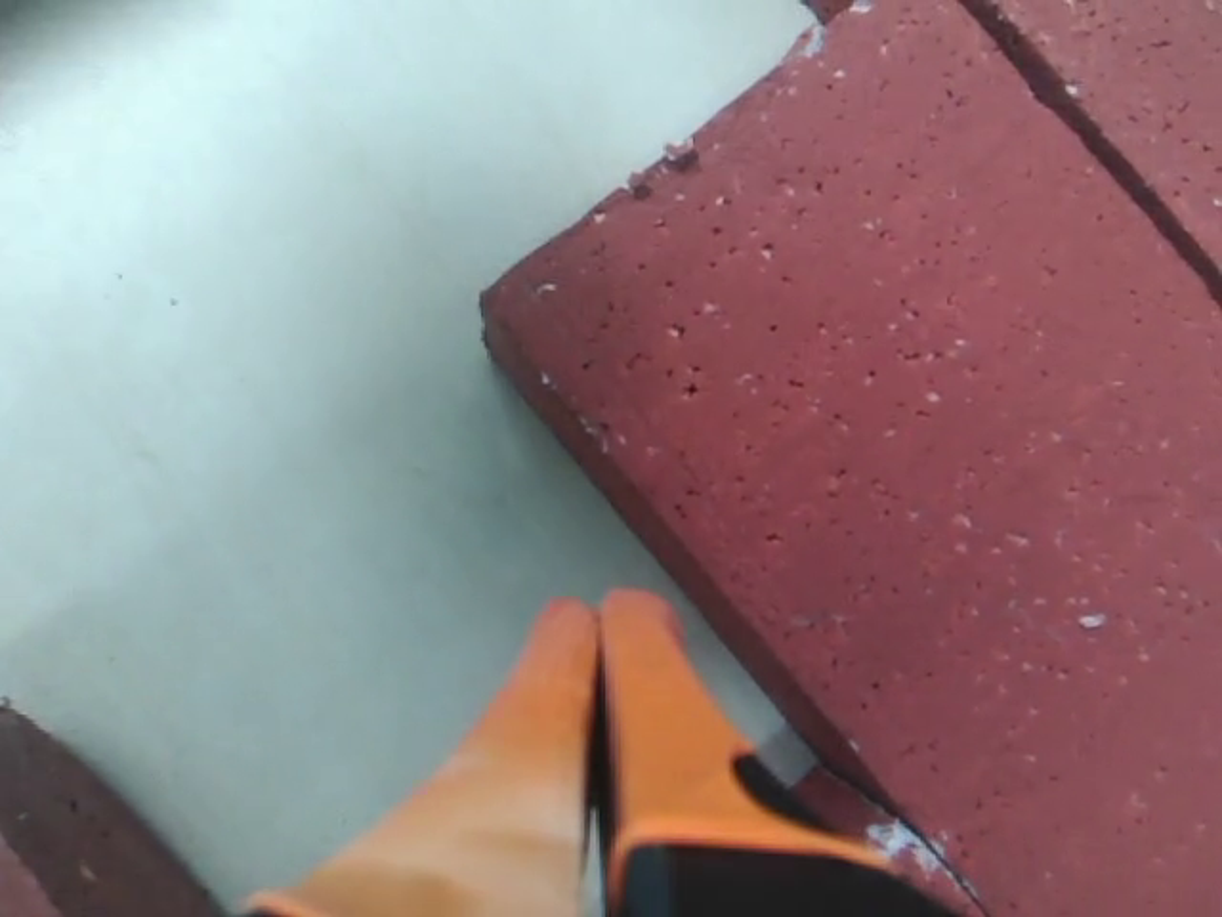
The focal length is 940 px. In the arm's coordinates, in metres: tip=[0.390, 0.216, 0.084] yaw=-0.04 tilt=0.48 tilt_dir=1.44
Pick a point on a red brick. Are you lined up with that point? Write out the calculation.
Red brick: at (881, 362)
Where the gripper would land: (577, 606)
Gap right in the picture ≈ 0.057 m
Gap up in the picture ≈ 0.051 m
Picture right, in the arm's axes = (cos(yaw), sin(yaw)) = (cos(-0.04), sin(-0.04)) = (0.999, -0.040)
Picture up, in the arm's axes = (-sin(yaw), cos(yaw)) = (0.040, 0.999)
Move = gap right × picture right + gap up × picture up = 0.057 × (0.999, -0.040) + 0.051 × (0.040, 0.999) = (0.059, 0.049) m
Target = tip + move = (0.390, 0.216) + (0.059, 0.049) = (0.449, 0.265) m
Length of the move = √(0.059² + 0.049²) = 0.077 m
Lined up (within 0.02 m)? 0.077 ≥ 0.02, so no
